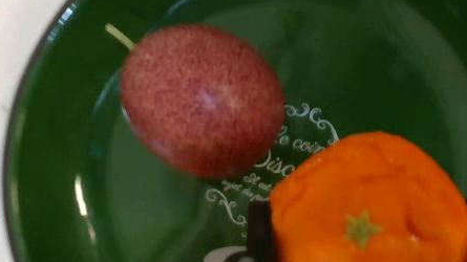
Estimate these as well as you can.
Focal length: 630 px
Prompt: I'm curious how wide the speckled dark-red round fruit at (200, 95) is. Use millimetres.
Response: 64 mm.

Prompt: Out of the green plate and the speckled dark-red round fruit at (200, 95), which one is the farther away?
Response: The green plate.

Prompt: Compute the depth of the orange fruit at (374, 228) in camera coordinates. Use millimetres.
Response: 156 mm.

